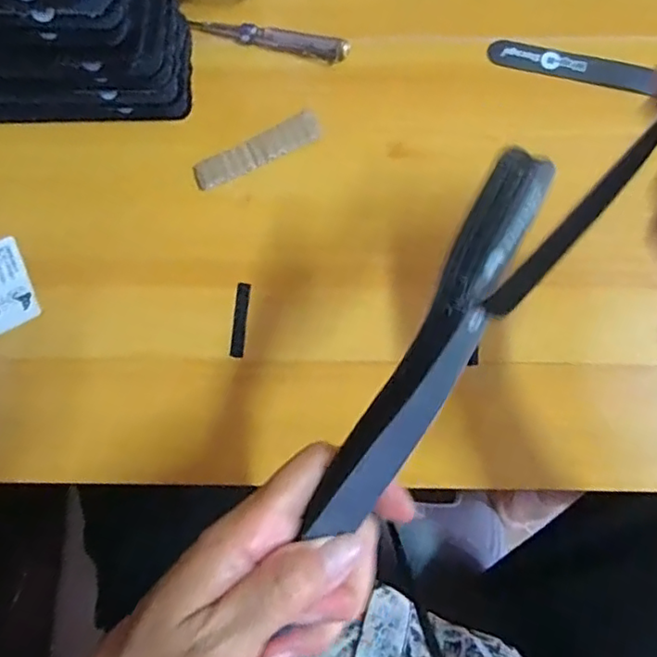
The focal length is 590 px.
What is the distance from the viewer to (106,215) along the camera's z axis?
408mm

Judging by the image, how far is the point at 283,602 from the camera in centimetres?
20.8

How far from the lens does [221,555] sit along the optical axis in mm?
219

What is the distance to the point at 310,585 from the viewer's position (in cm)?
21.2

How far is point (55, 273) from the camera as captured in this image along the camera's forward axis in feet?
1.355

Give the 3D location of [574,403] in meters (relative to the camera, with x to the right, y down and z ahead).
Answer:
(0.153, 0.046, 0.352)

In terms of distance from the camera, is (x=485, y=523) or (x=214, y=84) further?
(x=485, y=523)

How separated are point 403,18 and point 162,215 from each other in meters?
0.228

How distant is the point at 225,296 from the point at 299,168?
0.098m

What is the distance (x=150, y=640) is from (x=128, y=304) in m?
0.231

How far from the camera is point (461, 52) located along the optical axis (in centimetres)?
38.5

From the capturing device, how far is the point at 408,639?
336 millimetres

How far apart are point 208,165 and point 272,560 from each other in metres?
0.272

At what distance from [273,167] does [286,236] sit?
50mm

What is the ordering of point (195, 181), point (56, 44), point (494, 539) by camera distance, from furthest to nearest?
point (494, 539)
point (195, 181)
point (56, 44)

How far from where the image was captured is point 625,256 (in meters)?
0.334

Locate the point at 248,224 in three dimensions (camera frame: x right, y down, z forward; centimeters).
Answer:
(-5.1, -7.0, 39.1)

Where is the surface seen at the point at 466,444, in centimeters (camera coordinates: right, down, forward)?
(8.5, 7.0, 35.8)

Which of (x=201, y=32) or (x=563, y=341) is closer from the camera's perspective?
(x=563, y=341)

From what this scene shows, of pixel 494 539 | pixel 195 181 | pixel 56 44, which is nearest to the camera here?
pixel 56 44

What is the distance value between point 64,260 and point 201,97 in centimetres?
14.3

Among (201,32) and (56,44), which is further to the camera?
(201,32)

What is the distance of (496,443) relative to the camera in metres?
0.359
